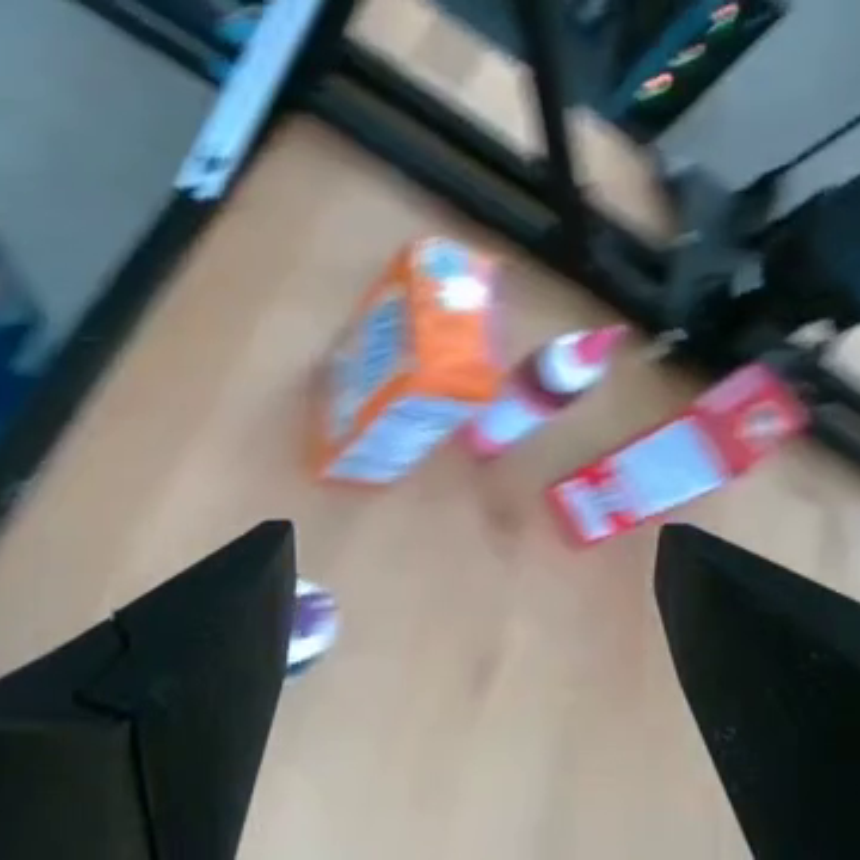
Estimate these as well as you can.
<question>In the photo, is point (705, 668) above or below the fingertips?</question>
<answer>Below.</answer>
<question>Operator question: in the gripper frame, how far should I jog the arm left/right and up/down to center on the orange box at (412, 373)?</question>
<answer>1.1cm to the left and 3.4cm down.</answer>
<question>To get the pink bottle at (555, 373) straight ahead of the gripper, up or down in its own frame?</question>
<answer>Down.</answer>
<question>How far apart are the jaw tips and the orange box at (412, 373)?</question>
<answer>Around 20.8cm.</answer>
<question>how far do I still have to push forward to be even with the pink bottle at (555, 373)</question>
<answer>Around 27.8cm.</answer>
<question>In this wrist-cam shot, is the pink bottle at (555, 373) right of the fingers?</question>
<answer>Yes.</answer>
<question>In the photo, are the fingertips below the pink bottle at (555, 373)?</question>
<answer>Yes.</answer>
